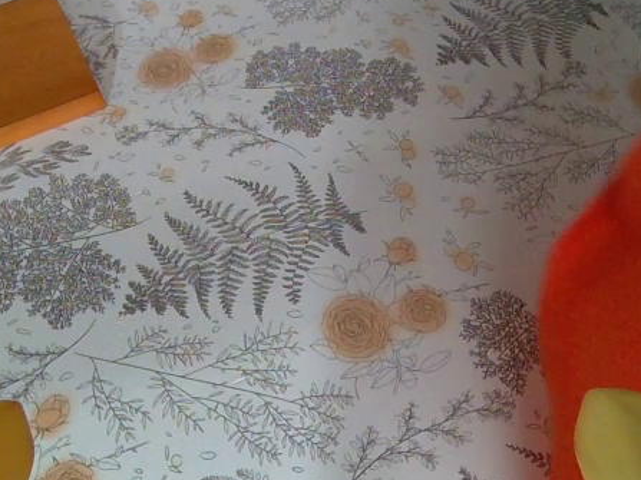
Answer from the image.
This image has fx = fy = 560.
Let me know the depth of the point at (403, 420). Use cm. around 30.6 cm
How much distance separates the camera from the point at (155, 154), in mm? around 374 mm
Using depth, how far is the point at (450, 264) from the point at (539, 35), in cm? around 22.0 cm
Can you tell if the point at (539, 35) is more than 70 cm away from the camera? no
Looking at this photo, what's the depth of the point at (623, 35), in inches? around 17.5 in
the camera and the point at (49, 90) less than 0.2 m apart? no
